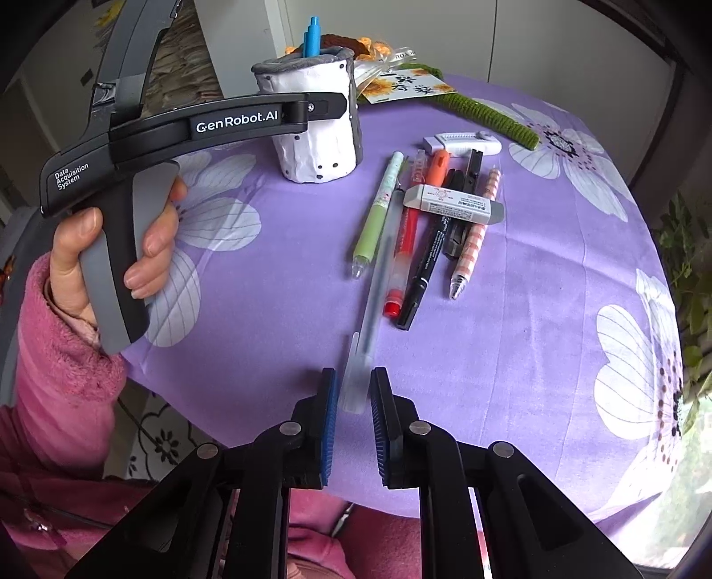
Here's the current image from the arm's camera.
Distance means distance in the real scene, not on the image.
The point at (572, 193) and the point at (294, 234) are 10.0 in apart.
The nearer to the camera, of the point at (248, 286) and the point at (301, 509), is the point at (248, 286).
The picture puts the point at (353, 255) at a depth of 6.4 in.
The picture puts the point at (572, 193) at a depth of 7.2 in.
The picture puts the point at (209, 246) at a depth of 7.0 in.
